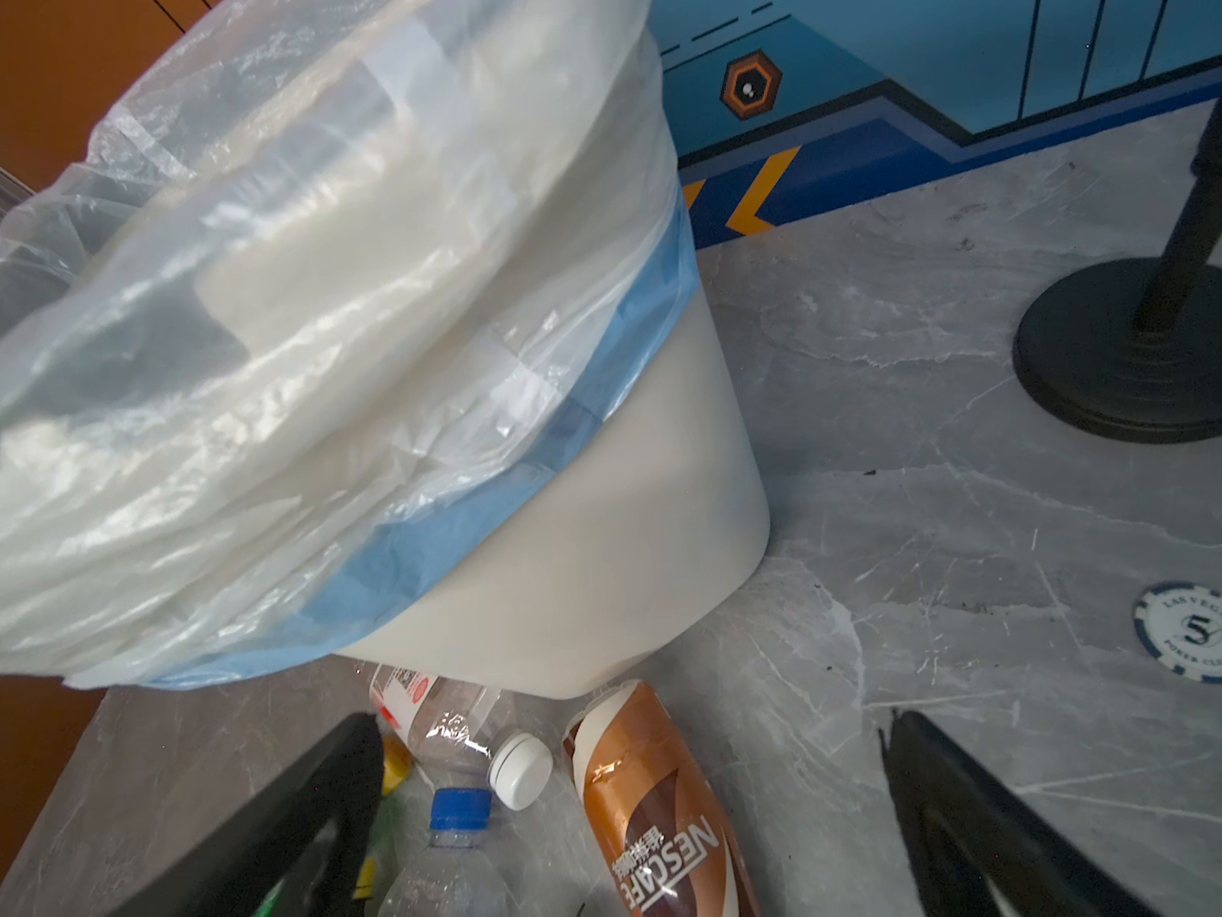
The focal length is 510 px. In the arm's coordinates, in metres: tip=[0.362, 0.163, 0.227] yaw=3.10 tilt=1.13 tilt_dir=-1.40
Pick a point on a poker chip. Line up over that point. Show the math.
Poker chip: pixel (1197, 632)
Going straight down, the gripper lands at: (807, 797)
Error right in the picture ≈ 0.178 m
Error up in the picture ≈ 0.052 m
Picture right, in the arm's axes = (cos(yaw), sin(yaw)) = (cos(3.10), sin(3.10)) = (-0.999, 0.042)
Picture up, in the arm's axes = (-sin(yaw), cos(yaw)) = (-0.042, -0.999)
Move = error right · picture right + error up · picture up = 0.178 · (-0.999, 0.042) + 0.052 · (-0.042, -0.999) = (-0.180, -0.044) m
Target = tip + move = (0.362, 0.163) + (-0.180, -0.044) = (0.182, 0.119) m
Length of the move = √((-0.180)² + (-0.044)²) = 0.185 m
Lined up already (within 0.02 m)? 0.185 ≥ 0.02, so no
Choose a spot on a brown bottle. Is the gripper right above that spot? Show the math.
Brown bottle: pixel (657, 819)
Going straight down, the gripper lands at: (807, 797)
Error right in the picture ≈ -0.057 m
Error up in the picture ≈ -0.008 m
Picture right, in the arm's axes = (cos(yaw), sin(yaw)) = (cos(3.10), sin(3.10)) = (-0.999, 0.042)
Picture up, in the arm's axes = (-sin(yaw), cos(yaw)) = (-0.042, -0.999)
Move = error right · picture right + error up · picture up = -0.057 · (-0.999, 0.042) + (-0.008) · (-0.042, -0.999) = (0.057, 0.006) m
Target = tip + move = (0.362, 0.163) + (0.057, 0.006) = (0.419, 0.169) m
Length of the move = √(0.057² + 0.006²) = 0.057 m
Lined up (within 0.02 m)? 0.057 ≥ 0.02, so no
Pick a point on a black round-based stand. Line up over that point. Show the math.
Black round-based stand: pixel (1181, 387)
Going straight down, the gripper lands at: (807, 797)
Error right in the picture ≈ 0.222 m
Error up in the picture ≈ 0.158 m
Picture right, in the arm's axes = (cos(yaw), sin(yaw)) = (cos(3.10), sin(3.10)) = (-0.999, 0.042)
Picture up, in the arm's axes = (-sin(yaw), cos(yaw)) = (-0.042, -0.999)
Move = error right · picture right + error up · picture up = 0.222 · (-0.999, 0.042) + 0.158 · (-0.042, -0.999) = (-0.228, -0.149) m
Target = tip + move = (0.362, 0.163) + (-0.228, -0.149) = (0.134, 0.014) m
Length of the move = √((-0.228)² + (-0.149)²) = 0.272 m
Lined up already (within 0.02 m)? 0.272 ≥ 0.02, so no
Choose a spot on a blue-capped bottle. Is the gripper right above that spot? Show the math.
Blue-capped bottle: pixel (448, 883)
Going straight down, the gripper lands at: (807, 797)
Error right in the picture ≈ -0.209 m
Error up in the picture ≈ -0.035 m
Picture right, in the arm's axes = (cos(yaw), sin(yaw)) = (cos(3.10), sin(3.10)) = (-0.999, 0.042)
Picture up, in the arm's axes = (-sin(yaw), cos(yaw)) = (-0.042, -0.999)
Move = error right · picture right + error up · picture up = -0.209 · (-0.999, 0.042) + (-0.035) · (-0.042, -0.999) = (0.210, 0.026) m
Target = tip + move = (0.362, 0.163) + (0.210, 0.026) = (0.572, 0.189) m
Length of the move = √(0.210² + 0.026²) = 0.212 m
Lined up (within 0.02 m)? 0.212 ≥ 0.02, so no
